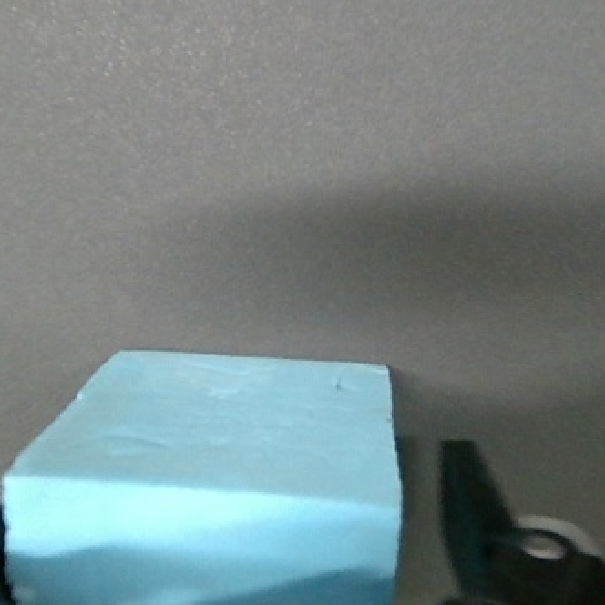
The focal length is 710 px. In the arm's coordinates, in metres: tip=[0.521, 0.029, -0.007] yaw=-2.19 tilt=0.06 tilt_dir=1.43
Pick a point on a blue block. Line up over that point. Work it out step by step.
Blue block: at (205, 516)
Going straight down, the gripper lands at: (265, 497)
Offset right in the picture ≈ -0.001 m
Offset up in the picture ≈ 0.027 m (measured parallel to the ground, though from here the point appears below the landing spot)
Picture right, in the arm's axes = (cos(yaw), sin(yaw)) = (cos(-2.19), sin(-2.19)) = (-0.580, -0.814)
Picture up, in the arm's axes = (-sin(yaw), cos(yaw)) = (0.814, -0.580)
Move = offset right * picture right + offset up * picture up = -0.001 * (-0.580, -0.814) + 0.027 * (0.814, -0.580) = (0.023, -0.015) m
Goal = tip + move = (0.521, 0.029) + (0.023, -0.015) = (0.544, 0.014) m
Length of the move = sqrt(0.023^2 + (-0.015)^2) = 0.027 m
Lined up already (within 0.02 m)? 0.027 >= 0.02, so no
